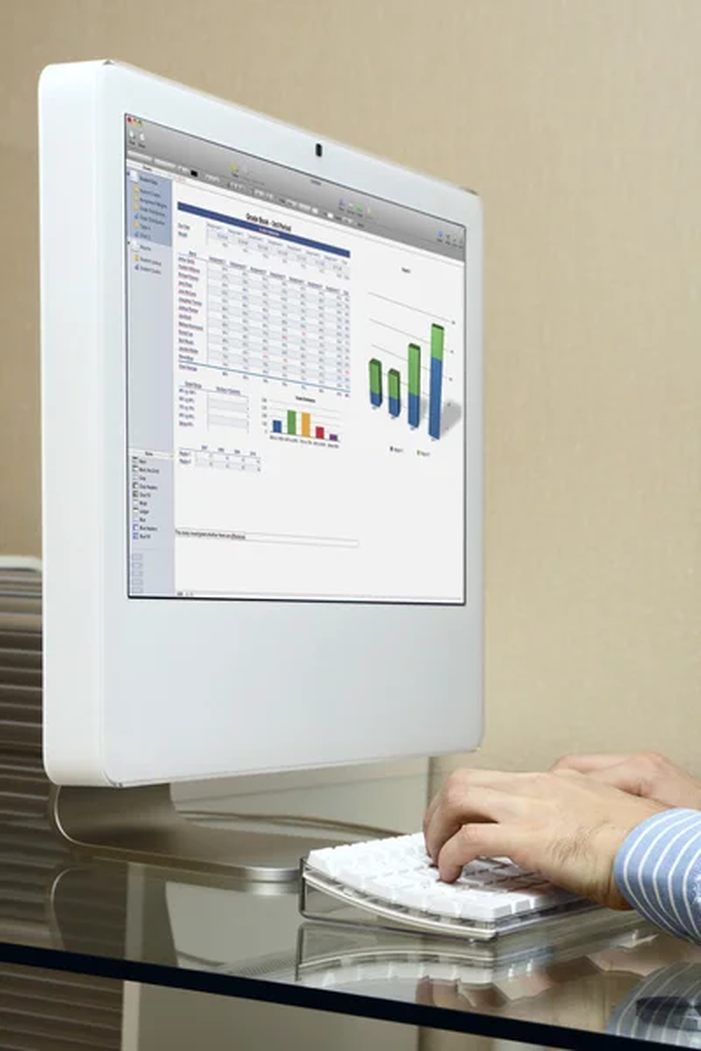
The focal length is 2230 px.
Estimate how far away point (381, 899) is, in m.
1.151
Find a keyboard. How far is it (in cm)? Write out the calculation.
Position in the image: (431, 899)
Endpoints: (302, 871), (596, 906)
Size in pixels = √((596 - 302)² + (906 - 871)²) = 296 px
Actual size ≈ 15.4 cm
Depth = focal length · actual size / size in pixels = 2230 · 15.4 / 296 = 116.0 cm
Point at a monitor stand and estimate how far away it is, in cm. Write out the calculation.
Position in the image: (183, 838)
Endpoints: (49, 813), (379, 831)
Size in pixels = √((379 - 49)² + (831 - 813)²) = 330 px
Actual size ≈ 20.6 cm
Depth = focal length · actual size / size in pixels = 2230 · 20.6 / 330 = 139.2 cm
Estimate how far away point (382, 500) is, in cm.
143.8
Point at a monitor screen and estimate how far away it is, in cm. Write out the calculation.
Position in the image: (290, 384)
Endpoints: (230, 149), (342, 601)
Size in pixels = √((342 - 230)² + (601 - 149)²) = 466 px
Actual size ≈ 28.7 cm
Depth = focal length · actual size / size in pixels = 2230 · 28.7 / 466 = 137.3 cm
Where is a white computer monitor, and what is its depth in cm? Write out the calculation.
Position in the image: (251, 440)
Endpoints: (209, 98), (283, 766)
Size in pixels = √((283 - 209)² + (766 - 98)²) = 672 px
Actual size ≈ 40.5 cm
Depth = focal length · actual size / size in pixels = 2230 · 40.5 / 672 = 134.4 cm
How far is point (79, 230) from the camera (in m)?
1.269
